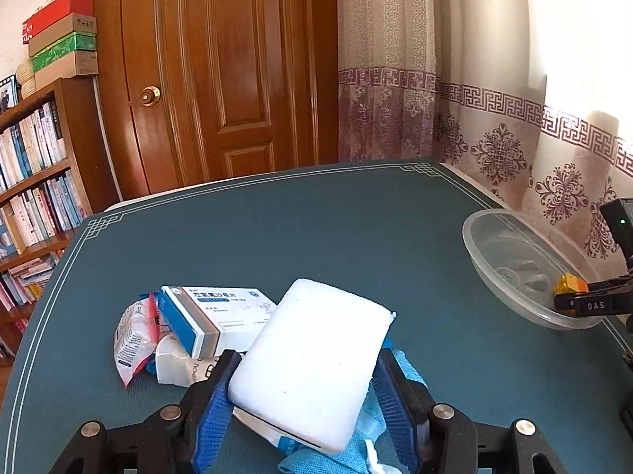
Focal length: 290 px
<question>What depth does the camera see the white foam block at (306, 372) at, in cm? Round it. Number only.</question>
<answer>10</answer>
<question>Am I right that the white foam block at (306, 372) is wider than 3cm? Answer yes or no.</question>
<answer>yes</answer>
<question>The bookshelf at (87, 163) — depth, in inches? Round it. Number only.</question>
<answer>26</answer>
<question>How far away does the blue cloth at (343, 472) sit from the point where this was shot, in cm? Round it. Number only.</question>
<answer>14</answer>
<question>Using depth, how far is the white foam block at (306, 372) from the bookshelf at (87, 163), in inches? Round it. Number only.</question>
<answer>38</answer>
